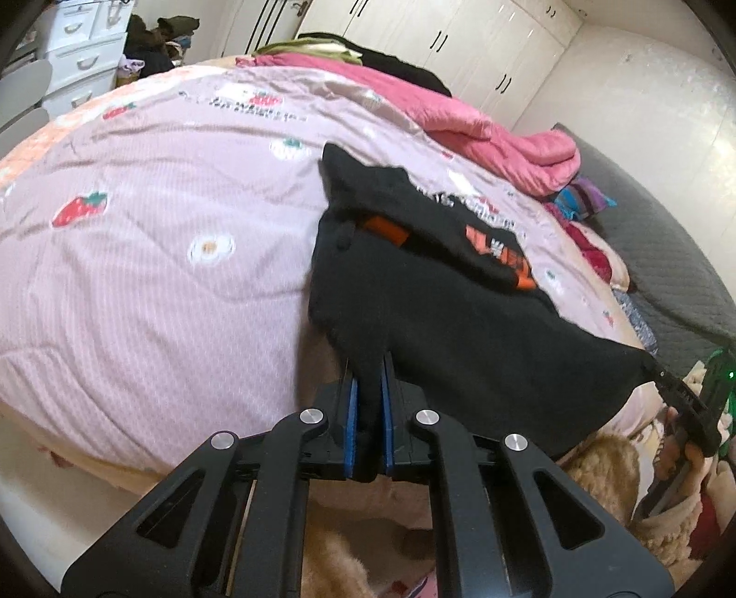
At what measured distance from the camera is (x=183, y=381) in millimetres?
134

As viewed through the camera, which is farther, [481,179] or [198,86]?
[481,179]

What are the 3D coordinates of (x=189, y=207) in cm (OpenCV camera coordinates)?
(-15.7, -7.9, 20.6)

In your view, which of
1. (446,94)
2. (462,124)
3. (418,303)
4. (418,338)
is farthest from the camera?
(446,94)

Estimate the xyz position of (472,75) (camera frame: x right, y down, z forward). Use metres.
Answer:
(1.019, -2.169, 2.015)

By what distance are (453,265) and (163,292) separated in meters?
0.296

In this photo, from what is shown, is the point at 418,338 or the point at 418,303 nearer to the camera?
the point at 418,338

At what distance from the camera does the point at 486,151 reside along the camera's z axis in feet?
3.450

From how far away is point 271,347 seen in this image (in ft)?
0.563

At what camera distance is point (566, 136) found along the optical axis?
129.9 centimetres

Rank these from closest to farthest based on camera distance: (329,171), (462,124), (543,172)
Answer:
(329,171), (462,124), (543,172)

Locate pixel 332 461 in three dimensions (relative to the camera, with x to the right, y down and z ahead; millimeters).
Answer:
(-9, 41, 63)

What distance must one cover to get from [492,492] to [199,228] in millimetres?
243

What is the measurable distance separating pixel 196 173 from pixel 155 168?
0.166ft

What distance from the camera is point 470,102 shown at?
2.251 meters

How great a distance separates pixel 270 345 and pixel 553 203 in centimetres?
169.8

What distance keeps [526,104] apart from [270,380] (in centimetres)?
343.5

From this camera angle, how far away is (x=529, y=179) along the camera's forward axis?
1.178 m

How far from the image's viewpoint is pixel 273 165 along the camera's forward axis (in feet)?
1.014

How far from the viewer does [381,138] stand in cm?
57.8

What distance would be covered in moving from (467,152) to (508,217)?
54.1 centimetres

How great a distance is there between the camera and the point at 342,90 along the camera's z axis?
1.989 ft

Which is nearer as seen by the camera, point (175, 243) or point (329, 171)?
point (175, 243)
